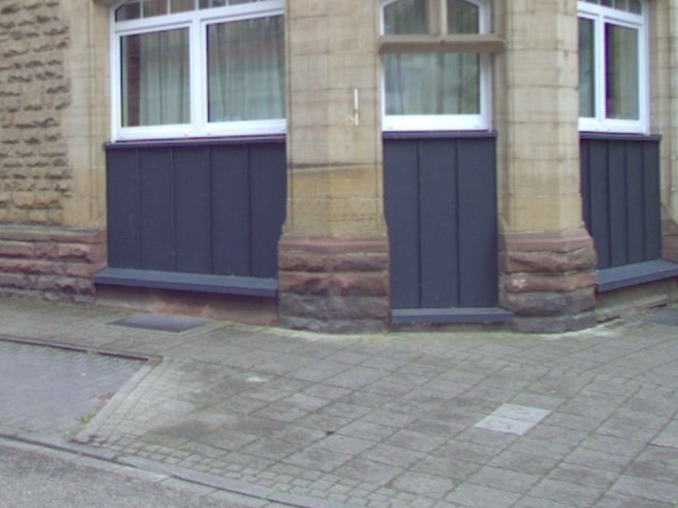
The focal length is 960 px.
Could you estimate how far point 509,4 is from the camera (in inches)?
339

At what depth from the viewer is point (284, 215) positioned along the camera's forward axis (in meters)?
8.74

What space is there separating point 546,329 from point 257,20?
3792 millimetres

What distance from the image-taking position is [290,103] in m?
8.62

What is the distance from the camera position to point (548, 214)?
28.7 ft

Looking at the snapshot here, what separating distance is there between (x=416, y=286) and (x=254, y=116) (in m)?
2.29

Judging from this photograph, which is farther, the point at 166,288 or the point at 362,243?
the point at 166,288

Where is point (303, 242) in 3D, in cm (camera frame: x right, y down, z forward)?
(-31, -9, 840)

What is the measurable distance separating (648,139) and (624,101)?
30.0 inches

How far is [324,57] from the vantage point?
8239 millimetres

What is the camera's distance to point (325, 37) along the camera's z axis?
8.26m

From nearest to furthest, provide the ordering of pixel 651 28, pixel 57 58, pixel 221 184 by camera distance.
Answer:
pixel 221 184 < pixel 57 58 < pixel 651 28

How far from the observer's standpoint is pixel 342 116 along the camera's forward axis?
27.2ft

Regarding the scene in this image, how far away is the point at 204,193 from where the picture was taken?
9.12 meters

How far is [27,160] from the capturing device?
10052 mm

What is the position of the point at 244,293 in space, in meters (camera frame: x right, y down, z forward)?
(-0.86, 0.36, 8.70)

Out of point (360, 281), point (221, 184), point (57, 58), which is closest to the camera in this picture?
point (360, 281)

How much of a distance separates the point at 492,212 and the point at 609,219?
5.37 ft

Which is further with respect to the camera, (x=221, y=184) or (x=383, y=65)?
(x=221, y=184)

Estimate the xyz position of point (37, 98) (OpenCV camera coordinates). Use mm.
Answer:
(-3222, -1613, 9876)

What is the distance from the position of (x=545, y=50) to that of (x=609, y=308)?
237 centimetres

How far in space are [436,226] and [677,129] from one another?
11.7 feet

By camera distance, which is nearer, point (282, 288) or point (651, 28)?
point (282, 288)
